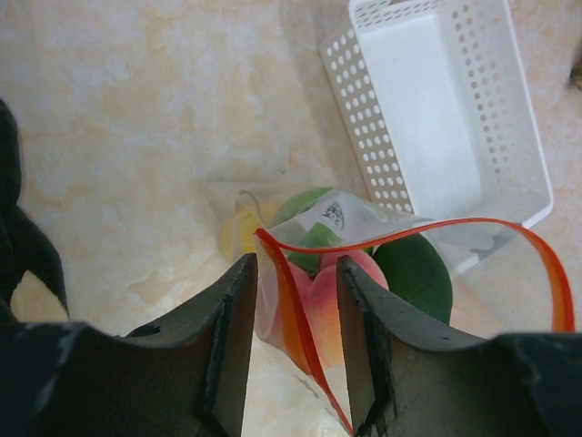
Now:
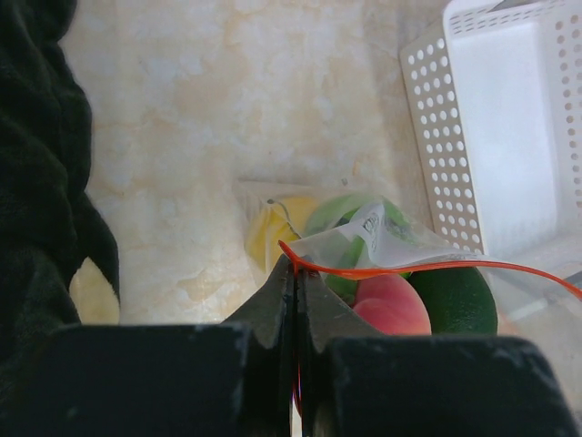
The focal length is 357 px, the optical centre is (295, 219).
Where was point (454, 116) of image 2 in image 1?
[372, 97]
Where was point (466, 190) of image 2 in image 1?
[393, 164]
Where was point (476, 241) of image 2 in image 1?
[409, 210]
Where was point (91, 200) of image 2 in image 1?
[26, 213]
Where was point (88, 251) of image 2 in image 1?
[28, 264]
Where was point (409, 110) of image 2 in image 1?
[335, 99]
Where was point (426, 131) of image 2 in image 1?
[351, 116]
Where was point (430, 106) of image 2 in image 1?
[351, 91]
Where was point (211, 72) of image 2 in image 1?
[138, 76]
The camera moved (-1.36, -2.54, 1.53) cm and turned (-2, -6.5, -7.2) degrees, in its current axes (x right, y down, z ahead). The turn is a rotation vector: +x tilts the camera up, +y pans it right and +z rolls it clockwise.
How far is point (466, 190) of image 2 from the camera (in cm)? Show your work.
Same point in image 1: (393, 164)
Lens distortion: small
Without the rotation = (393, 164) rotated by (2, 6.5, 7.2) degrees = (446, 165)
Shift in y = 165 - 190 = -25 px
Pixels from centre = 165 - 219 = -54 px
Depth = (focal length * move down - pixels from centre * move ahead) / shift = (357 * (-2.54) - (-54) * 1.53) / (-25) = (-906.78 - (-82.62)) / (-25) = -824.16 / (-25) = 33.0 cm
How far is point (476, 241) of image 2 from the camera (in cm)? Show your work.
Same point in image 1: (409, 210)
Lens distortion: small
Without the rotation = (409, 210) rotated by (2, 6.5, 7.2) degrees = (457, 214)
Shift in y = 214 - 241 = -27 px
Pixels from centre = 214 - 219 = -5 px
Depth = (focal length * move down - pixels from centre * move ahead) / shift = (357 * (-2.54) - (-5) * 1.53) / (-27) = (-906.78 - (-7.65)) / (-27) = -899.13 / (-27) = 33.3 cm
